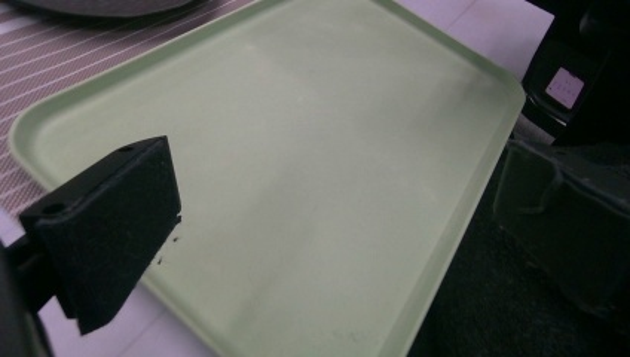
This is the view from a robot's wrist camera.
What is the direct line distance between the point at x=140, y=296 and the point at x=398, y=101? (Unit: centimetres) Reply in plain English. The vector from the point at x=140, y=296 to the point at x=398, y=101 has a length of 25.2 cm.
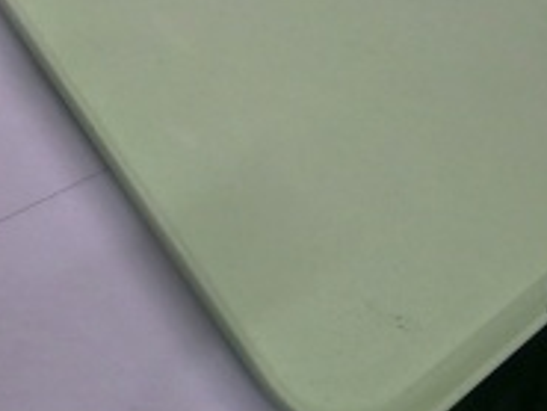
What is the direct line distance between the point at x=436, y=84 and the point at x=492, y=202? (Unit: centimetres) Reply in plain English. The vector from the point at x=436, y=84 to the point at x=492, y=202 has a length of 5.1 cm.
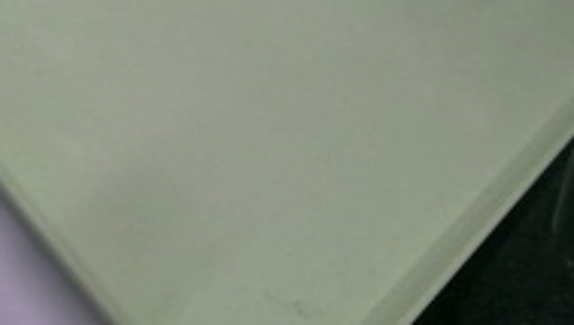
What is the direct line distance between the point at x=89, y=186 and the point at x=168, y=250? (Unit: centimetres) Reply in plain English. The vector from the point at x=89, y=186 to the point at x=168, y=250 has a length of 3.2 cm.
